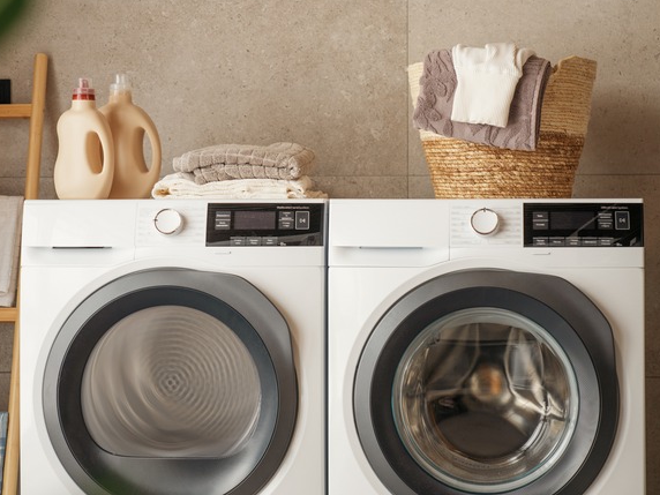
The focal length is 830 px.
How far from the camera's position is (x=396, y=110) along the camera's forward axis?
246 centimetres

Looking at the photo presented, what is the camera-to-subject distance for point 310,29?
2471 mm

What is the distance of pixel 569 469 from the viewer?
1693 mm

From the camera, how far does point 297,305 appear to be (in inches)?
69.7

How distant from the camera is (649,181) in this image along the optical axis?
7.97 ft

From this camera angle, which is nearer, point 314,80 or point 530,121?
point 530,121

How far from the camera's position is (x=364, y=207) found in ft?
5.84

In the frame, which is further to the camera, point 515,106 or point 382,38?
point 382,38

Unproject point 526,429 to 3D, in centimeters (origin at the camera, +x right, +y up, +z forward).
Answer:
(41, -38, 174)

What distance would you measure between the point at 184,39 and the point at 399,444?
143cm

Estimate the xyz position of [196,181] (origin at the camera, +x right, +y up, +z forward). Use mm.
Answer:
(-322, 159, 2010)

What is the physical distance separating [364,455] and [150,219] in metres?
0.68

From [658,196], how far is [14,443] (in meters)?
1.94

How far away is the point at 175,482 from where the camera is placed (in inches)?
68.6

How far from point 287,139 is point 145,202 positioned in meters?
0.75

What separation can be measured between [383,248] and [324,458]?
0.46m

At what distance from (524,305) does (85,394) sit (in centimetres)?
94

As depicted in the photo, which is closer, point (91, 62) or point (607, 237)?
point (607, 237)

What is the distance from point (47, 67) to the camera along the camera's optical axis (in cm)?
253

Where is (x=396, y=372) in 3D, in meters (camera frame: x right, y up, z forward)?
(0.14, -0.26, 1.72)

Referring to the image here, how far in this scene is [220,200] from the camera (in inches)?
71.7
